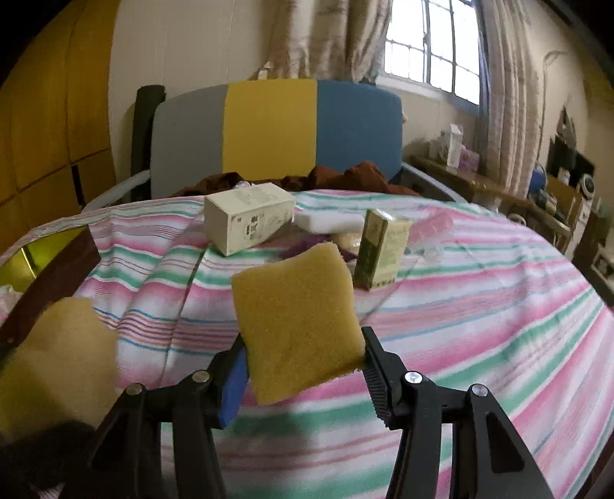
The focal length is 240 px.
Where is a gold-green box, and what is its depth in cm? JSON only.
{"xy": [382, 253], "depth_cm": 19.7}
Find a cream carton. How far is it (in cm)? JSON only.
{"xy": [249, 217], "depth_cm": 23.3}
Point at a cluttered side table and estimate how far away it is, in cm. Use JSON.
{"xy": [479, 184], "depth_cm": 72.6}
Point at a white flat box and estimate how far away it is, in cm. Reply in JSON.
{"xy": [330, 220], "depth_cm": 22.3}
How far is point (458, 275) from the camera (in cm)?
24.5
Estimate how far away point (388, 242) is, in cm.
19.4
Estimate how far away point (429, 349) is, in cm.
16.0
